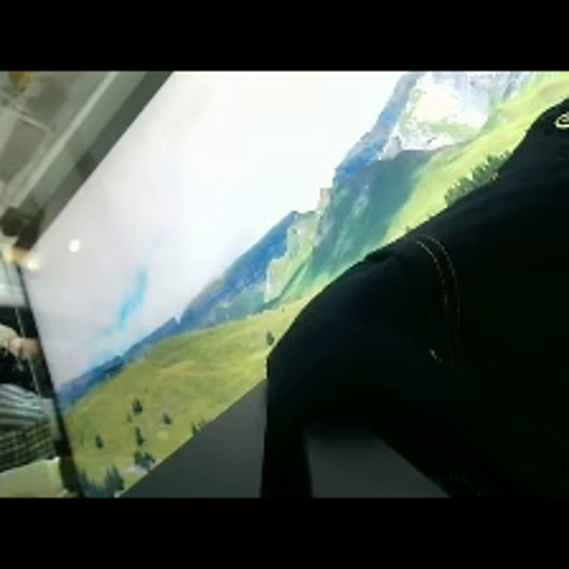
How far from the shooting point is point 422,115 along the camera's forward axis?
64.2 cm

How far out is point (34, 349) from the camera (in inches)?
42.67

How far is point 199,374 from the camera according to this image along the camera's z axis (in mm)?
828

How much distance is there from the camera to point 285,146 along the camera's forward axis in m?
0.760

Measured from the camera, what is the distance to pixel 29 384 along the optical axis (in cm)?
103.9

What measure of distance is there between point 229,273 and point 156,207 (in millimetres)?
191

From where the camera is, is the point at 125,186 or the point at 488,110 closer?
the point at 488,110

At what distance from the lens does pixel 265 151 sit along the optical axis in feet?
2.561

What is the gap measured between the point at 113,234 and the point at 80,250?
9.4cm

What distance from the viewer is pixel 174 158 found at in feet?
2.943

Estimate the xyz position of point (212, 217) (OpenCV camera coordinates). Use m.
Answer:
(-0.072, -0.105, 0.833)

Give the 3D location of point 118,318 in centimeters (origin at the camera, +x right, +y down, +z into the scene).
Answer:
(-22.8, 3.8, 95.0)

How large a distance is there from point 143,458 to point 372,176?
517 millimetres

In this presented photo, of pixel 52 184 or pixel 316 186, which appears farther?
pixel 52 184

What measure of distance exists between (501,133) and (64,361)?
76.8 centimetres

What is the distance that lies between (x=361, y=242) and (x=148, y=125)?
1.448ft

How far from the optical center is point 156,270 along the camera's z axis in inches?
35.46

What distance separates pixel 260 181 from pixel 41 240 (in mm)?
528

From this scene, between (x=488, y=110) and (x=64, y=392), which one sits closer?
(x=488, y=110)

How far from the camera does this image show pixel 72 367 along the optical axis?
3.334ft

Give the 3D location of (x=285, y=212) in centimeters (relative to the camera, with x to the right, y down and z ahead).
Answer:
(2.6, -10.1, 75.0)
